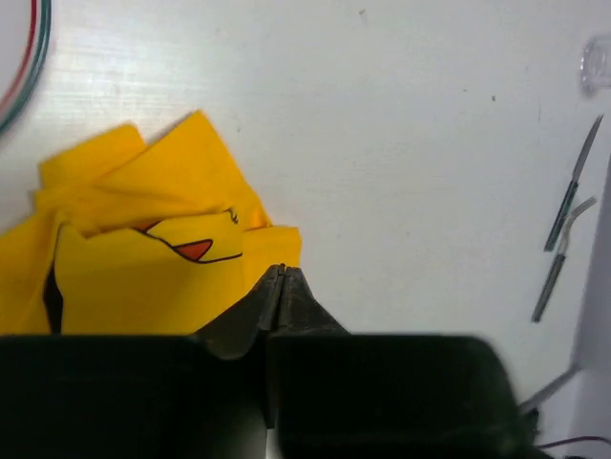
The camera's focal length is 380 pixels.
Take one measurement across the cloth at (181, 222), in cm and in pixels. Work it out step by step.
Physical size ≈ 14.6 cm
Edge pixels: (24, 222), (270, 222)
Apparent size = 270 − 24 = 246 px
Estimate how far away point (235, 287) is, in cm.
22.4
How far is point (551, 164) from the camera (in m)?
0.517
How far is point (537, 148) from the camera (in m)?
0.486
